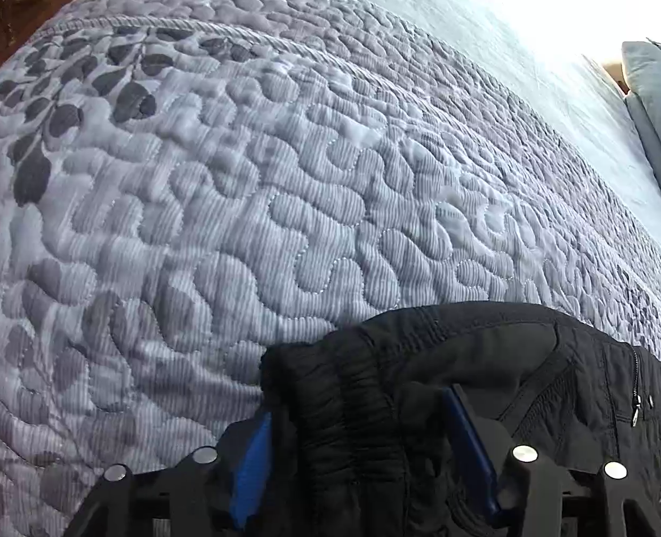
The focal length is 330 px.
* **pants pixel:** (365, 423)
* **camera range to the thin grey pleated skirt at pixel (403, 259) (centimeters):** not in view
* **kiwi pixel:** not visible
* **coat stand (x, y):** not in view
